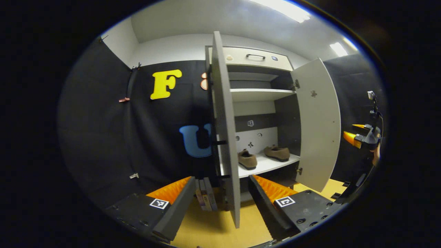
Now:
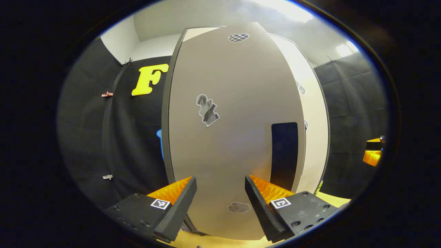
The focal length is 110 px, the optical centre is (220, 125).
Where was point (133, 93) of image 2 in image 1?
[151, 97]
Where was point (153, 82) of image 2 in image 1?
[170, 87]
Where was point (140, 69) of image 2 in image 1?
[154, 75]
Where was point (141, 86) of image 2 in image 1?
[158, 90]
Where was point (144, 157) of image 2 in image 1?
[170, 151]
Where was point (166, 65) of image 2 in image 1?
[179, 71]
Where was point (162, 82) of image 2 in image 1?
[178, 87]
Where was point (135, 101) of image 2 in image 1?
[155, 104]
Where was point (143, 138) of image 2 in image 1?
[168, 135]
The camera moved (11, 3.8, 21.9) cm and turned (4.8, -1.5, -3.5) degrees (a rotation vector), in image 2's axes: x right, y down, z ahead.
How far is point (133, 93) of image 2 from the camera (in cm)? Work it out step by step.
Match in image 1: (151, 97)
Lens distortion: too large to triangulate
Estimated depth ≈ 60.8 cm
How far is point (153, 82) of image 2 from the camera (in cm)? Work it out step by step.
Match in image 1: (170, 87)
Lens distortion: too large to triangulate
Estimated depth ≈ 66.0 cm
